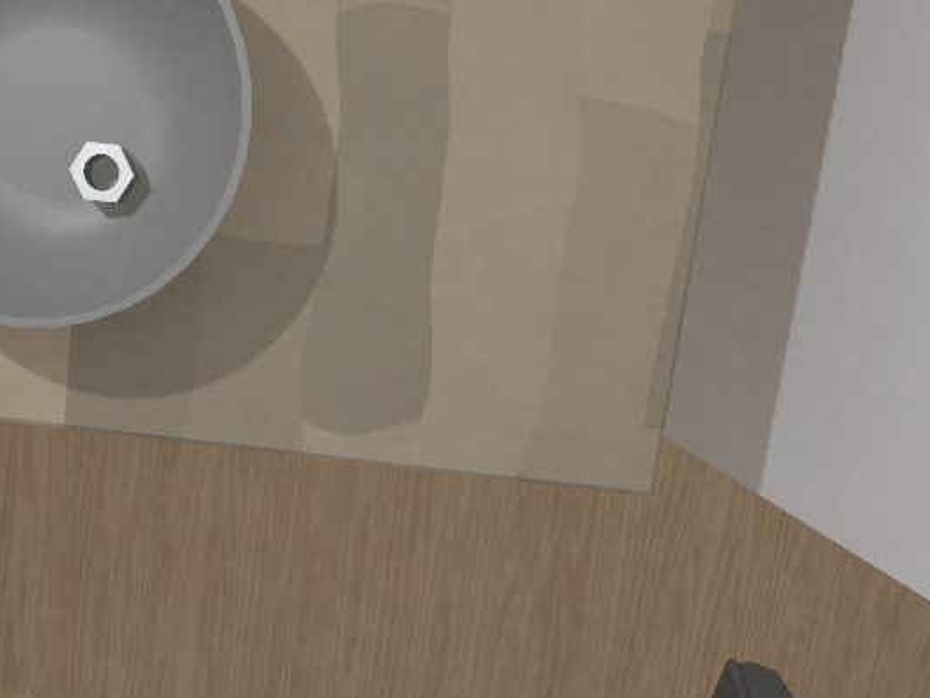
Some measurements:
<question>Current distance from fingertips to the bowl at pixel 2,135 in mm? Just the number.</question>
<answer>303</answer>
<question>Current distance from fingertips to the nut in mm? Just the number.</question>
<answer>281</answer>
<question>Current distance from fingertips to the spot at pixel 665,410 in mm? Just the number.</question>
<answer>290</answer>
